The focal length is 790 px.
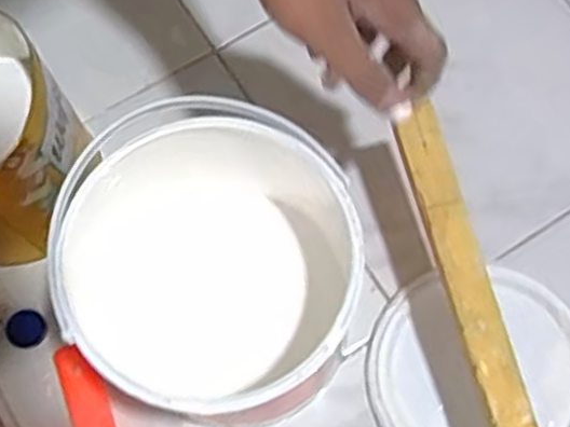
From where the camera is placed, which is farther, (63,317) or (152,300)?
(152,300)

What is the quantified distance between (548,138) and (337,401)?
300mm

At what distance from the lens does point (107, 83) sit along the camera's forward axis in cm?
72.5

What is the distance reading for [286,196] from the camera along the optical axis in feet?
1.971

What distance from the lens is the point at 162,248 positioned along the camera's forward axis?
0.616 m

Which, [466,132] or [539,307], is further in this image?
[466,132]

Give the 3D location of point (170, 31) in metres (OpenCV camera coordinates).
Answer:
(-0.107, -0.169, 0.746)

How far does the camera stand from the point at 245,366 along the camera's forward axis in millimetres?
574

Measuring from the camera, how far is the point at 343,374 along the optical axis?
2.046 ft

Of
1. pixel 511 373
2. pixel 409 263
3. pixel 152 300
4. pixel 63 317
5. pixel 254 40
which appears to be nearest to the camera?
pixel 63 317

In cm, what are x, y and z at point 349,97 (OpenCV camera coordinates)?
(5.6, -10.2, 69.4)

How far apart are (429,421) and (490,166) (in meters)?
0.240

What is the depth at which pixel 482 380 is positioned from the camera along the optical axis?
20.82 inches

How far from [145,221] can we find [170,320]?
82 millimetres

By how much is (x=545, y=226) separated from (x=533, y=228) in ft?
0.038

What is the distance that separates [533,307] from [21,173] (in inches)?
15.92

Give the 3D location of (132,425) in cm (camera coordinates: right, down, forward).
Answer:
(-11.8, 16.4, 61.2)

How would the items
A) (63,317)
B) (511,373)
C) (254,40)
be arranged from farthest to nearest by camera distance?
1. (254,40)
2. (511,373)
3. (63,317)

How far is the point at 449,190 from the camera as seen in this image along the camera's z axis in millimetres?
557

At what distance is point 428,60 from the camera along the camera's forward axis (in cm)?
47.5

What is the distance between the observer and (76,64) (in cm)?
72.9

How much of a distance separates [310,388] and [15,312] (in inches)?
9.71
